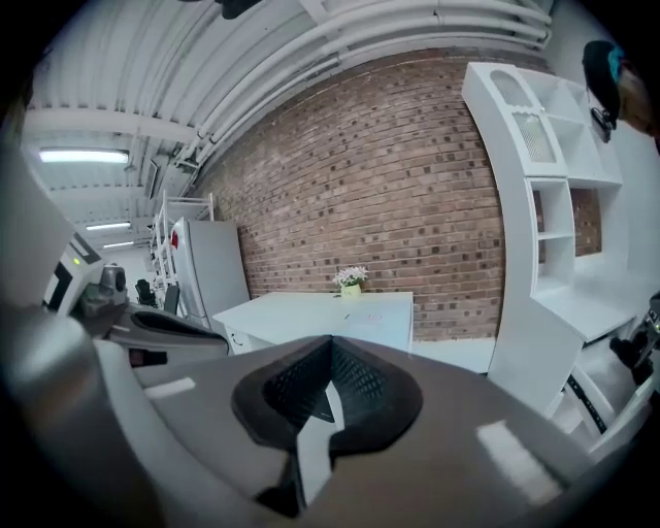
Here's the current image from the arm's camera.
the camera and pixel [404, 127] less than 200 centimeters apart?
Yes.
Say the depth of the table at [310, 309].
It's roughly 87.4 centimeters from the lens.
Which object has the greater depth, pixel [261, 354] or pixel [204, 314]?
It would be pixel [204, 314].
Checking: how far is pixel [404, 127] from the table at [310, 309]?
Looks like 125.9 centimeters.
Need depth of pixel [264, 235] from the camera.
It's 136.3 centimeters away.
What's the camera's distance to pixel [289, 246]?
124.7 centimeters from the camera.
How far is pixel [204, 314] to pixel [264, 235]?
My estimate is 88.2 centimeters.
Give me the range from the camera to pixel [386, 192].
The depth is 86.5 centimeters.
